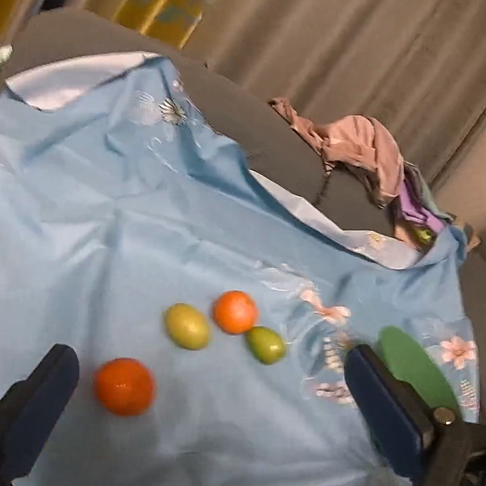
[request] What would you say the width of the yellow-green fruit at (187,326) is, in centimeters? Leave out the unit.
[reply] 4
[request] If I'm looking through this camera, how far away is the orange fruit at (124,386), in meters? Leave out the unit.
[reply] 0.19
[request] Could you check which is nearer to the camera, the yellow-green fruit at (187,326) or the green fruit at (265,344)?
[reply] yellow-green fruit
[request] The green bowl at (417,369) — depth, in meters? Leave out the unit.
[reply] 0.38
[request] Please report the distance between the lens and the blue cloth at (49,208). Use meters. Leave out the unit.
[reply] 0.29
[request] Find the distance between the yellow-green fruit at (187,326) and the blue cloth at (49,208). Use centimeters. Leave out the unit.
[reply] 18
